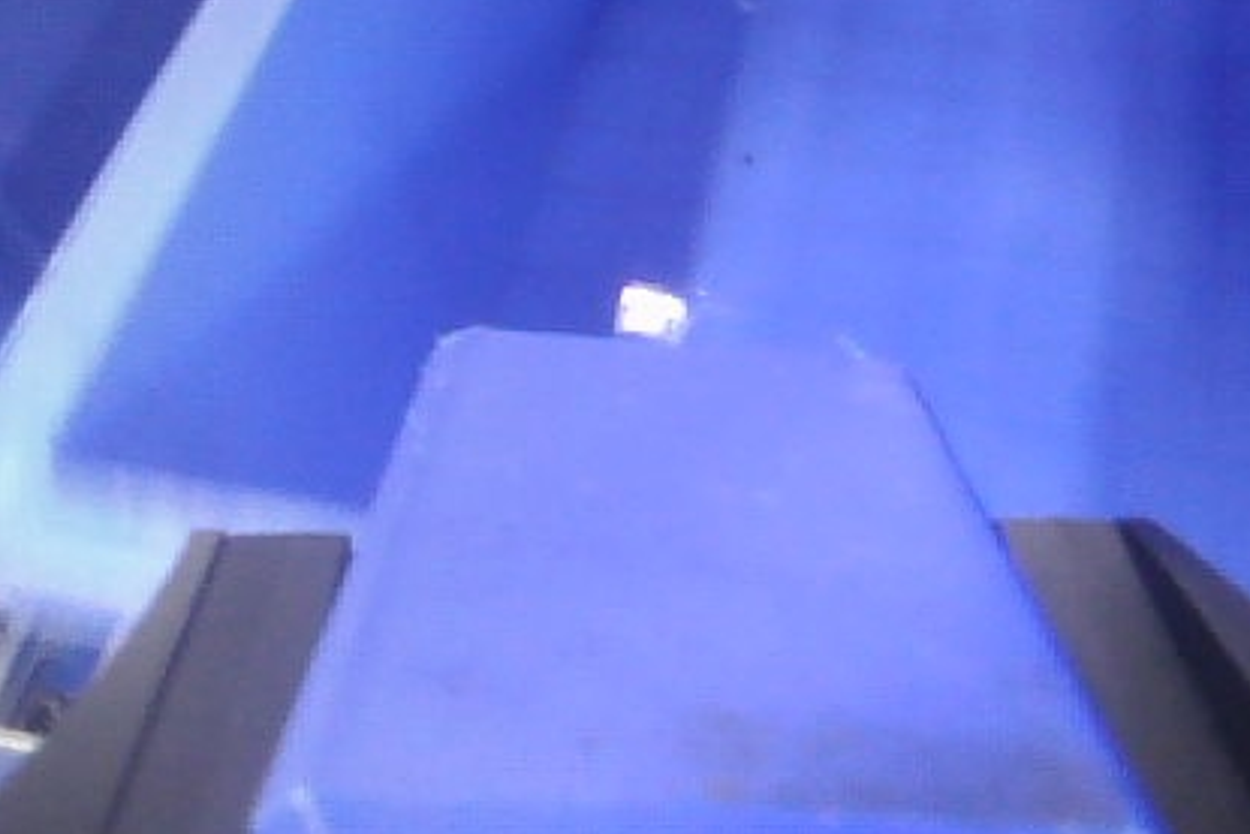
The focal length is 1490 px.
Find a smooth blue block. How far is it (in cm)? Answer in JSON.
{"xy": [694, 700], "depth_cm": 7.0}
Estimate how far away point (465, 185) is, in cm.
42.4
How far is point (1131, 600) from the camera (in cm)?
10.2
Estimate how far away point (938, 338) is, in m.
0.441
